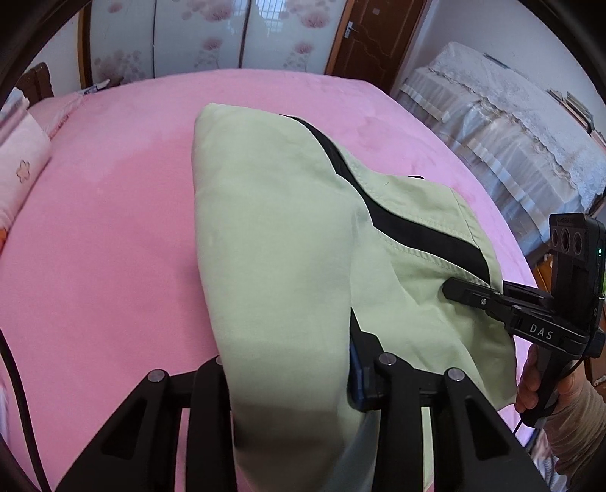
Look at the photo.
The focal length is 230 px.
Q1. Order the point at x=243, y=95 and the point at x=371, y=64 by distance to the camera: which is closest?
A: the point at x=243, y=95
B: the point at x=371, y=64
A1. A

Q2. Along the camera's optical axis, how much farther is the point at x=145, y=155 than the point at x=299, y=436?
A: 40.6cm
B: 23.9cm
C: 14.1cm
A2. A

Q3. What's the camera's distance to the point at x=344, y=76?
A: 199.5cm
B: 118.0cm
A3. A

Q4. am i right that the point at x=344, y=100 is further from camera than the point at x=152, y=415
A: Yes
B: No
A4. A

Q5. Kindly provide the distance between the point at x=299, y=436 and the point at x=243, y=95.
A: 53.4cm
B: 97.6cm
A5. B

